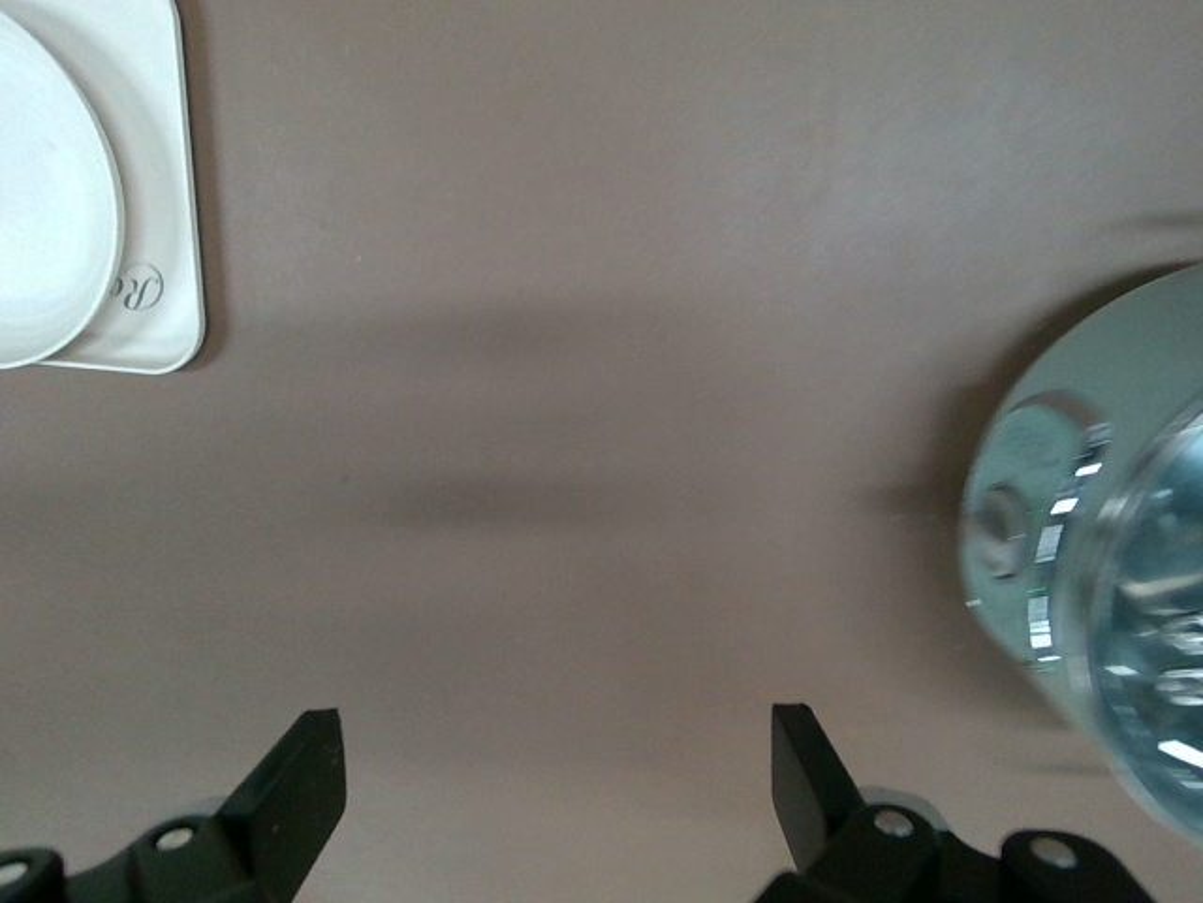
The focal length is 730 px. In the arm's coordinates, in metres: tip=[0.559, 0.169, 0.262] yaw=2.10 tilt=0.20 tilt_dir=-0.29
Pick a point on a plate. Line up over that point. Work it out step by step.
Plate: at (61, 183)
Spot straight below the gripper: (647, 448)
Offset right in the image: about -0.333 m
Offset up in the image: about 0.148 m
Image right, in the arm's axes = (cos(yaw), sin(yaw)) = (cos(2.10), sin(2.10)) = (-0.505, 0.863)
Image up, in the arm's axes = (-sin(yaw), cos(yaw)) = (-0.863, -0.505)
Move = offset right * image right + offset up * image up = -0.333 * (-0.505, 0.863) + 0.148 * (-0.863, -0.505) = (0.040, -0.362) m
Goal = tip + move = (0.559, 0.169) + (0.040, -0.362) = (0.599, -0.193) m
Length of the move = sqrt(0.040^2 + (-0.362)^2) = 0.364 m
Lined up already (within 0.02 m)? 0.364 >= 0.02, so no
